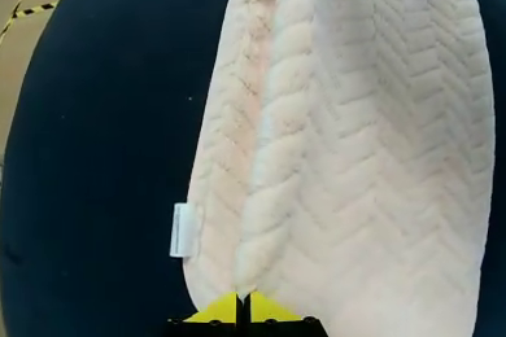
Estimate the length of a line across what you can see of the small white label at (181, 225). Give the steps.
Physical span ~ 3.2 cm
Edge pixels: (180, 257), (182, 203)
Apparent span = sqrt((182 - 180)**2 + (257 - 203)**2) = 54 px
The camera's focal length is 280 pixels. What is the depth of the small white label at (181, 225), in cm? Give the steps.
Depth = focal length * physical span / apparent span = 280 * 3.2 / 54 = 16.6 cm
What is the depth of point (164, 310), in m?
0.16
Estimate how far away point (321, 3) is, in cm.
12.4
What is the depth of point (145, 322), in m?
0.16
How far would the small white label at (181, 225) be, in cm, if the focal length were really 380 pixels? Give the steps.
Depth = focal length * physical span / apparent span = 380 * 3.2 / 54 = 22.5 cm
